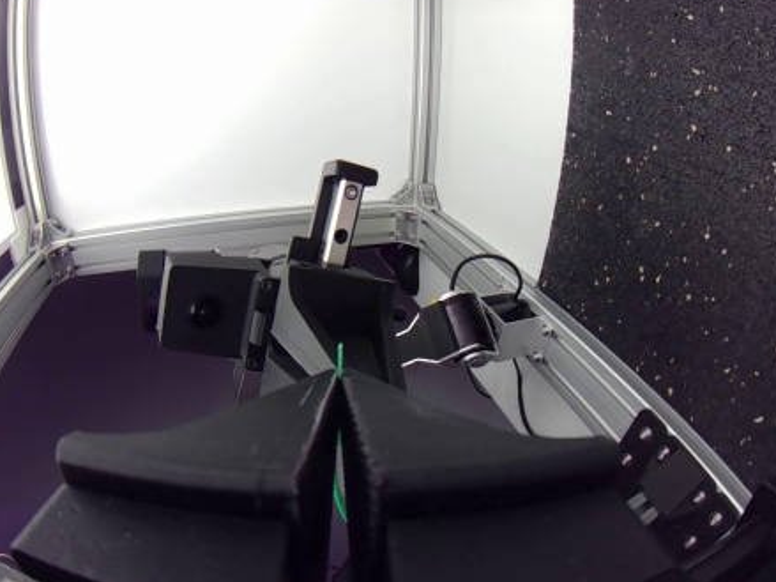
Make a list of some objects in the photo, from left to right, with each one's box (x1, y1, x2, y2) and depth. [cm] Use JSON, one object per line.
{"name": "aluminum frame", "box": [64, 202, 403, 276], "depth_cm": 65.0}
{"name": "black camera", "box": [138, 251, 267, 357], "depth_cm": 18.4}

